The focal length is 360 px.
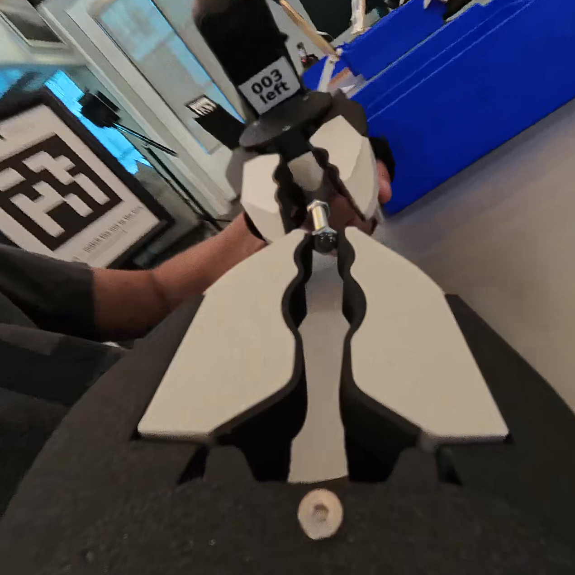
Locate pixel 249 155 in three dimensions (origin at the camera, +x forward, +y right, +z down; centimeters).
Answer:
(24.9, -2.4, -9.3)

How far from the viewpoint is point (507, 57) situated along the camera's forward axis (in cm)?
28.9

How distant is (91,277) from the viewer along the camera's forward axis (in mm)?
439

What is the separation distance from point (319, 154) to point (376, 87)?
0.355 m

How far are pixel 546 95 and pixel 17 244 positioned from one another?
72.1 centimetres

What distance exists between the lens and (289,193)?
0.761ft

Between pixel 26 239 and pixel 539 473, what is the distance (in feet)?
2.331

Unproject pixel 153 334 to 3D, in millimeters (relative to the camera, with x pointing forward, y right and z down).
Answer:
(88, -30, 10)

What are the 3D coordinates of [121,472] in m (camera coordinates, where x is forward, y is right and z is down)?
(0.063, -0.025, 0.028)

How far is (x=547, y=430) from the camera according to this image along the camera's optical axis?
6.1cm

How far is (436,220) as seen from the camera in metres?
0.323

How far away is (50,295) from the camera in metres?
0.406

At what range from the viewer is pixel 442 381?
71mm

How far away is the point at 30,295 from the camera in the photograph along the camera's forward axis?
39.4 cm

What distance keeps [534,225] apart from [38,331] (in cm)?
38.1

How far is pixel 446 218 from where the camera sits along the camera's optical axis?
12.39 inches

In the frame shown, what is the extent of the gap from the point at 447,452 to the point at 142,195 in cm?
76.1
